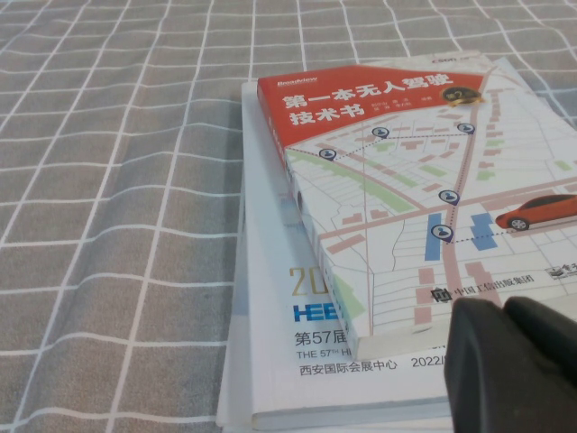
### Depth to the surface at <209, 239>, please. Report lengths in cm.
About 32.2 centimeters

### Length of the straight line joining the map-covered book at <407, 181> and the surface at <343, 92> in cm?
About 10.7 centimeters

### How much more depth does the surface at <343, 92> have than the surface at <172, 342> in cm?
About 11.4 centimeters

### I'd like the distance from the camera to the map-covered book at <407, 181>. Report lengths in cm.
About 30.1 centimeters

